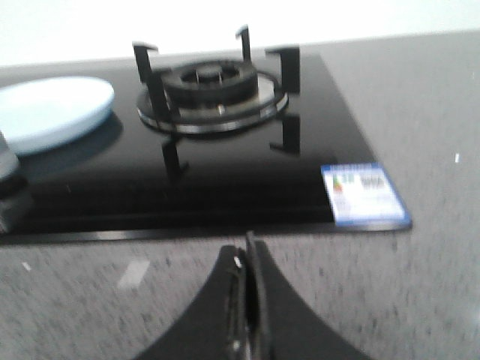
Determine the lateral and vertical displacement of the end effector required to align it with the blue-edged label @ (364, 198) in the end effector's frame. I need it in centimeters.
8.3 centimeters to the right / 3.6 centimeters down.
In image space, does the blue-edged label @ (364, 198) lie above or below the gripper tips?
Above.
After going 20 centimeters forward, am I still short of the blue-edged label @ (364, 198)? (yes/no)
No.
